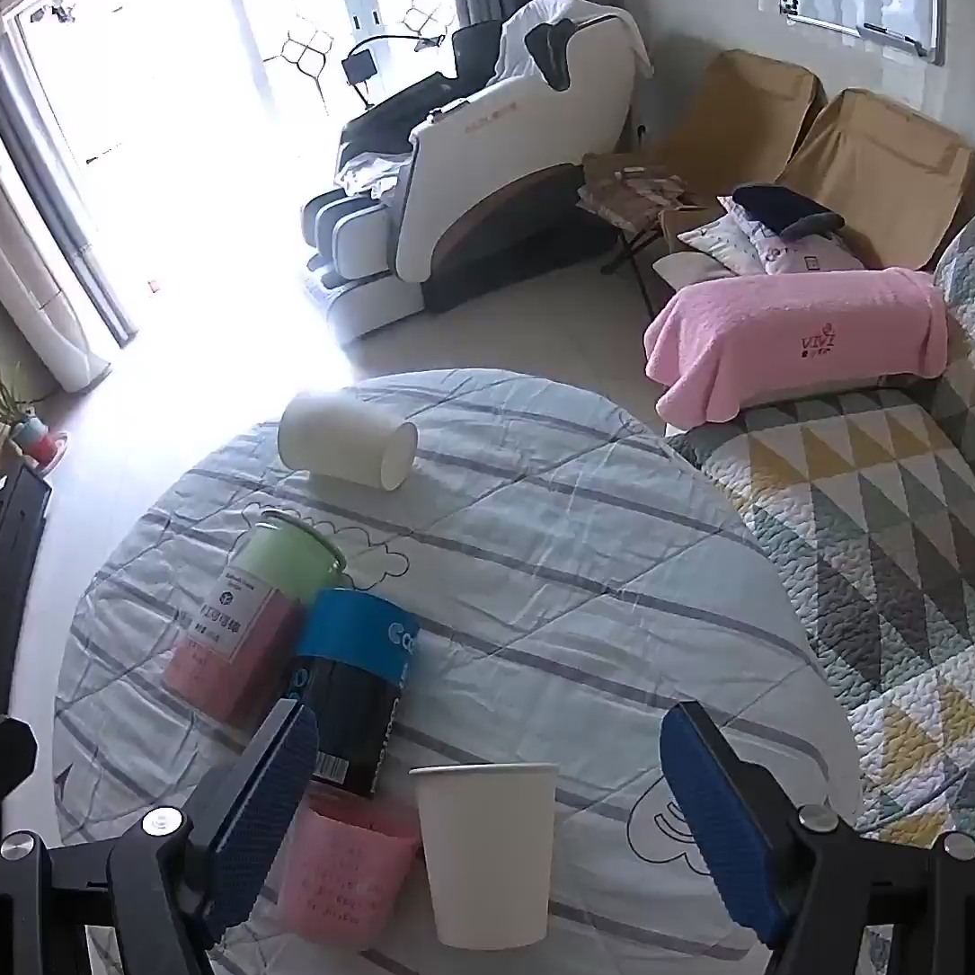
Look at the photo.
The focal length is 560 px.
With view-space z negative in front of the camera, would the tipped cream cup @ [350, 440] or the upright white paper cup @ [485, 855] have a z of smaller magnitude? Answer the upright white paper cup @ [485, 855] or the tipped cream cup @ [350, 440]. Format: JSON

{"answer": "the upright white paper cup"}

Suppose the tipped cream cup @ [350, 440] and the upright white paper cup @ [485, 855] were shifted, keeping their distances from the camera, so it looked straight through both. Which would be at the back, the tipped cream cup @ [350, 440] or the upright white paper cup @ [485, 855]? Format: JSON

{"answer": "the tipped cream cup"}

